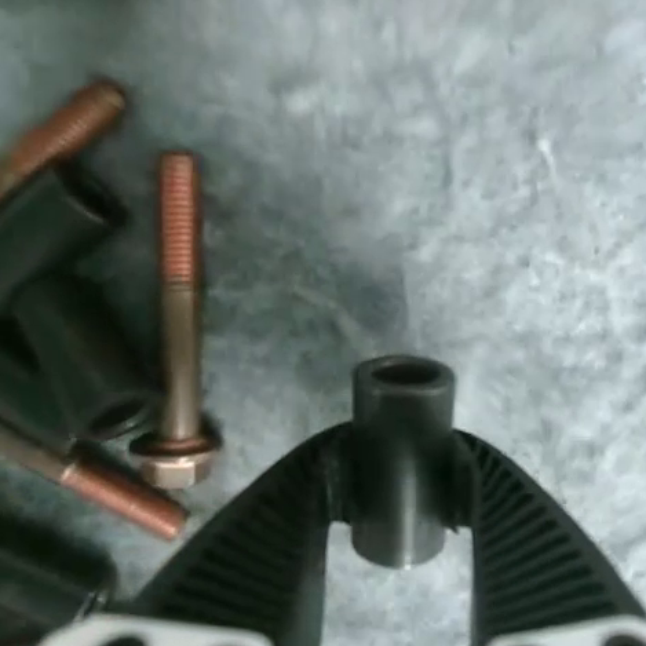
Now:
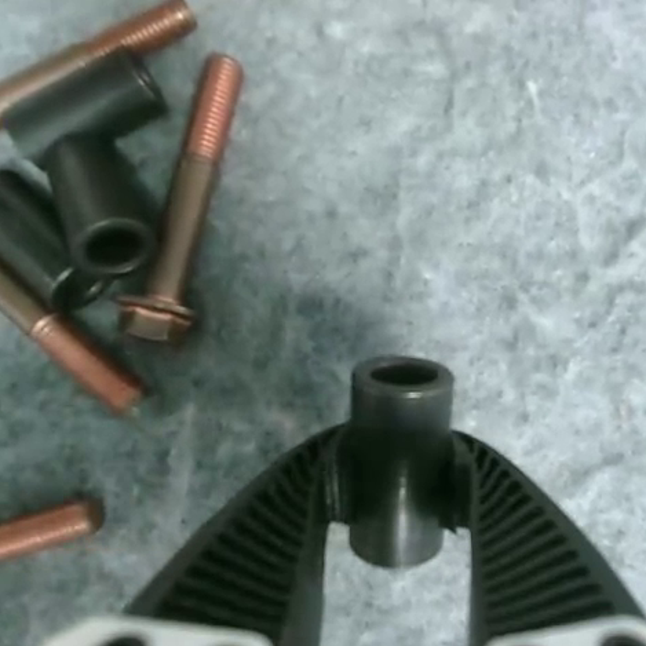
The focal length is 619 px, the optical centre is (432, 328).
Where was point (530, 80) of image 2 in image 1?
[542, 134]
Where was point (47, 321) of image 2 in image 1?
[72, 469]
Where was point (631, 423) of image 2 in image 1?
out of view
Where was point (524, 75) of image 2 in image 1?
[533, 125]
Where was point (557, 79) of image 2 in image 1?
[574, 125]
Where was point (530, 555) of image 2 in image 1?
on the gripper
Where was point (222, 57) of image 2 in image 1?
[173, 154]
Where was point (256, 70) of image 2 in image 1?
[216, 153]
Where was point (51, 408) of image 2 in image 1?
[100, 532]
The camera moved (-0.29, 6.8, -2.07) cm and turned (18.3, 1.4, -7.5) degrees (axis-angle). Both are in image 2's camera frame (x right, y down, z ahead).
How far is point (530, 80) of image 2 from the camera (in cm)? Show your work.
Same point in image 1: (542, 134)
Lens distortion: small
Without the rotation = (542, 134) rotated by (-18.3, -1.4, 7.5) degrees = (533, 352)
Disparity in y = 352 - 80 = 272 px
Pixels from centre = 352 - 328 = 24 px
Depth = (focal length * move down - pixels from centre * move ahead) / disparity = (619 * 6.8 - 24 * (-2.07)) / 272 = (4209.2 - (-49.68)) / 272 = 4258.88 / 272 = 15.7 cm
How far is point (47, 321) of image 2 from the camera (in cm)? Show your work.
Same point in image 1: (72, 469)
Lens distortion: small
Without the rotation = (72, 469) rotated by (-18.3, -1.4, 7.5) degrees = (-27, 645)
Disparity in y = 645 - 321 = 324 px
Pixels from centre = 645 - 328 = 317 px
Depth = (focal length * move down - pixels from centre * move ahead) / disparity = (619 * 6.8 - 317 * (-2.07)) / 324 = (4209.2 - (-656.19)) / 324 = 4865.39 / 324 = 15.0 cm
